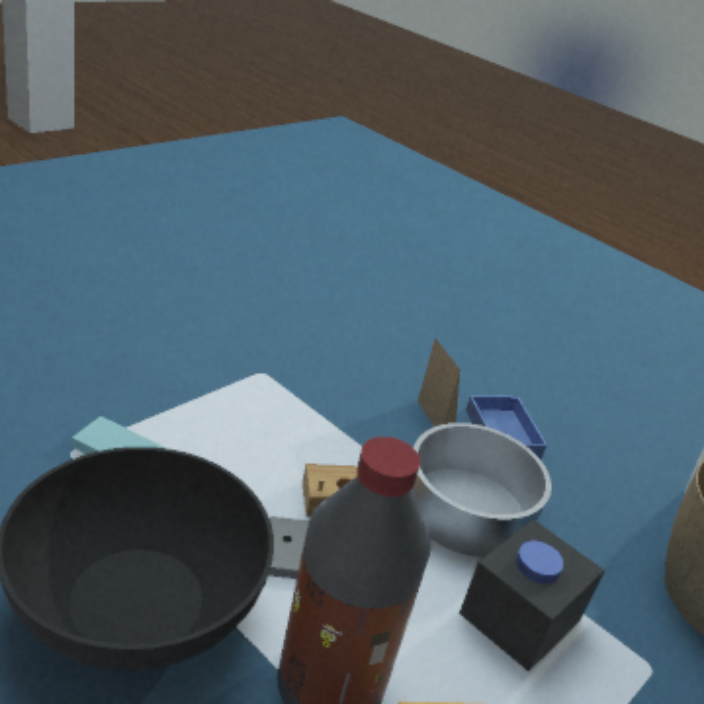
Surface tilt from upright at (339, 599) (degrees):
0
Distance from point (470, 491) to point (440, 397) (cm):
9.4
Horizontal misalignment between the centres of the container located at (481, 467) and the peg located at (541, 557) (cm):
10.4
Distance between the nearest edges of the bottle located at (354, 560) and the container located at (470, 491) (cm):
11.2
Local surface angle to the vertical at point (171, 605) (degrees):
90
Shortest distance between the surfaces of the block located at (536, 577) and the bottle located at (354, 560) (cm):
7.6
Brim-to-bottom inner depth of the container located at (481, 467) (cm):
4.1
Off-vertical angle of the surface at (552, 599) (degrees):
90
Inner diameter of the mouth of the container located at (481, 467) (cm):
9.9
